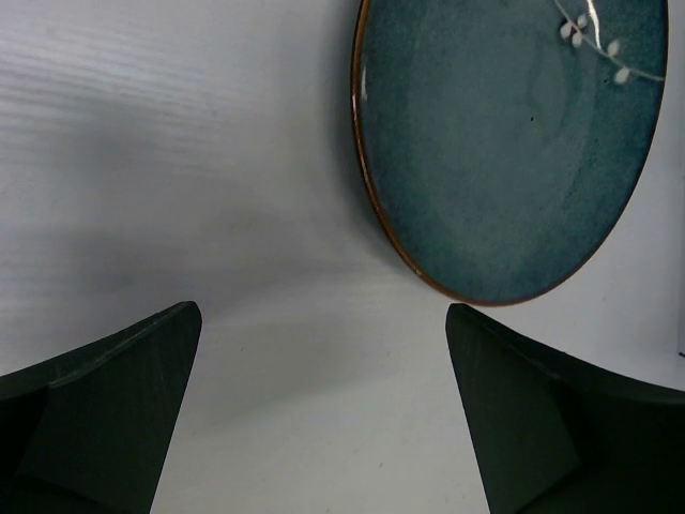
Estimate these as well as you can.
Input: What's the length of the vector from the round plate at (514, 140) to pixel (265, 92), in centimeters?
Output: 13.9 cm
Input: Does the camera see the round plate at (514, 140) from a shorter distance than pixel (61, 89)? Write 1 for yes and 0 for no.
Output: 0
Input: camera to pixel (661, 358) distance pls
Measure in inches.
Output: 15.5 in
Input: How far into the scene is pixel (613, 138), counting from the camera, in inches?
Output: 9.8 in
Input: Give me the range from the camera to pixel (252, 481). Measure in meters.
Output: 0.210 m
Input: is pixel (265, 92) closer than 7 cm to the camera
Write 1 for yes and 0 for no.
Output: 0
